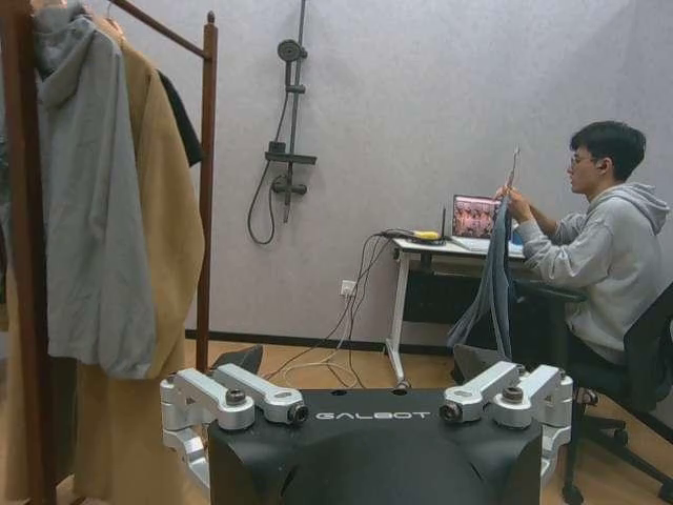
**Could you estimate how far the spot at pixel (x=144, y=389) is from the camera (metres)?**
0.81 m

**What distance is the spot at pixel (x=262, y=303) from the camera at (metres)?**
2.11 m

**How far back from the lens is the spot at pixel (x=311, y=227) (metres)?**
2.06 m

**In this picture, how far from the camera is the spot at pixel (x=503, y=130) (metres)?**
2.03 m

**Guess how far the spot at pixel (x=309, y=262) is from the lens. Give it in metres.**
2.08 m

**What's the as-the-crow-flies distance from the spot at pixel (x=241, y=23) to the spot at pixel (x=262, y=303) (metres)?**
1.49 m

